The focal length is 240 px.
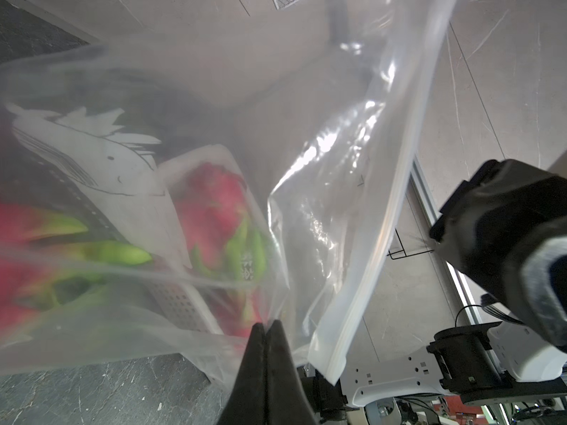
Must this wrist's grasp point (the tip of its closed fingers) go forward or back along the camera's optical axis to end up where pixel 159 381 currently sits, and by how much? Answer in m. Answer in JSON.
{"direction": "forward", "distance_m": 0.202}

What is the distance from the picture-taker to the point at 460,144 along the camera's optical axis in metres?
0.722

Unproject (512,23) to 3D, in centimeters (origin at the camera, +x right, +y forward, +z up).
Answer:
(59.3, 64.3, 45.9)

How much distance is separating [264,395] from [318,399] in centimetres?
55.7

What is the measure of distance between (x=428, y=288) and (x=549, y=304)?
32.07 inches

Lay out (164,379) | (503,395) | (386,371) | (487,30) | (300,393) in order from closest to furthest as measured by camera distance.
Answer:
1. (300,393)
2. (164,379)
3. (503,395)
4. (386,371)
5. (487,30)

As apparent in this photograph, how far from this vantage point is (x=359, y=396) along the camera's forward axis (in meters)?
0.463

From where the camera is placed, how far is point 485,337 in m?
0.383

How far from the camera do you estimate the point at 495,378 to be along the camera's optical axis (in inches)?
13.91

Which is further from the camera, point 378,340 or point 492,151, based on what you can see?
point 378,340

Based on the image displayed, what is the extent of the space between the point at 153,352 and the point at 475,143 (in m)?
0.888

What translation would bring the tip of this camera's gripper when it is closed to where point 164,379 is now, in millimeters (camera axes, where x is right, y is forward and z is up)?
(-148, 210, -156)

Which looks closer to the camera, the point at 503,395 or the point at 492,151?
the point at 503,395

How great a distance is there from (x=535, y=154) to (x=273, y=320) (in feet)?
3.003

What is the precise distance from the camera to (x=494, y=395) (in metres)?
0.348

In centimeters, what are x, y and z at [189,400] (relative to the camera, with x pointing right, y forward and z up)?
(-13.1, 33.0, -24.4)

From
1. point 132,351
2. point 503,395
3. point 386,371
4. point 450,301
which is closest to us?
point 132,351

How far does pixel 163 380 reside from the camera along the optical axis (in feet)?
0.996

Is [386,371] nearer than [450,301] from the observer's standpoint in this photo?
Yes

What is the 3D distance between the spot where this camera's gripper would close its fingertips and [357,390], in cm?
47.8

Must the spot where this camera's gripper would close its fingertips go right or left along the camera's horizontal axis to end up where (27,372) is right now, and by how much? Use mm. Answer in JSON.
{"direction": "left", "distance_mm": 216}

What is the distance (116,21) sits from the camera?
15.30 inches

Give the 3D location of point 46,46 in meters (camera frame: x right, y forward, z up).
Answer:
(-0.326, 0.295, 0.213)

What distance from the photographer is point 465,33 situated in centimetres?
66.9

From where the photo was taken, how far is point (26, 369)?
0.641ft

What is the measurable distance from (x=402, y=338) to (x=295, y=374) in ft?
3.166

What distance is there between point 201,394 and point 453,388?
1.221 feet
